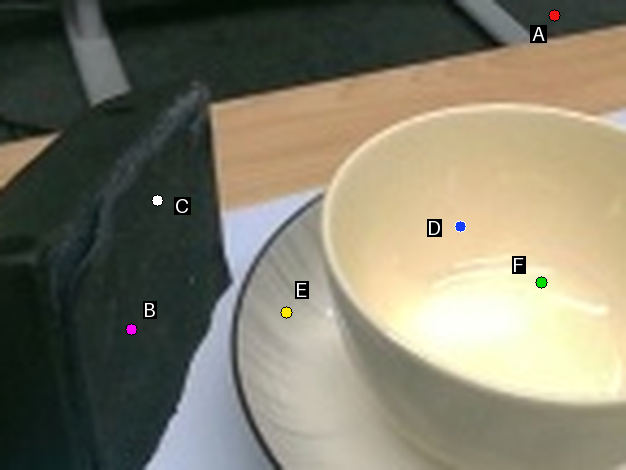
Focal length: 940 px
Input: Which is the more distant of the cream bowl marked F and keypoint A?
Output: Keypoint A.
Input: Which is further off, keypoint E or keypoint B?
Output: Keypoint E.
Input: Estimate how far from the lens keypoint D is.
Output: ~30.1cm.
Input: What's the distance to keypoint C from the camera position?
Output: ~8.9cm.
